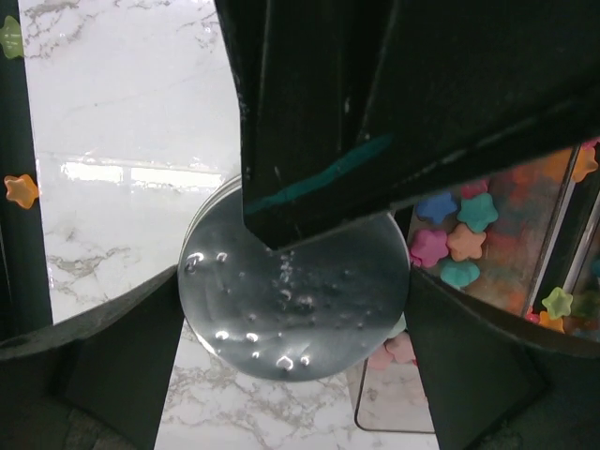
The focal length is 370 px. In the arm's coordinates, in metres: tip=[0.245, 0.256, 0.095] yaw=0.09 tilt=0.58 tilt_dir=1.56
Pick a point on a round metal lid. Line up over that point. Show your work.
Round metal lid: at (296, 314)
Spot straight below the gripper: (293, 277)
Gap right in the picture: about -0.001 m
Gap up in the picture: about -0.007 m
Picture right, in the arm's axes = (cos(yaw), sin(yaw)) = (cos(0.09), sin(0.09)) = (0.996, 0.090)
Picture up, in the arm's axes = (-sin(yaw), cos(yaw)) = (-0.090, 0.996)
Move = gap right * picture right + gap up * picture up = -0.001 * (0.996, 0.090) + (-0.007) * (-0.090, 0.996) = (0.000, -0.007) m
New position = tip + move = (0.245, 0.256) + (0.000, -0.007) = (0.245, 0.249) m
Distance to move = sqrt(0.000^2 + (-0.007)^2) = 0.007 m
Lined up to begin with (within 0.02 m)? 0.007 < 0.02, so yes
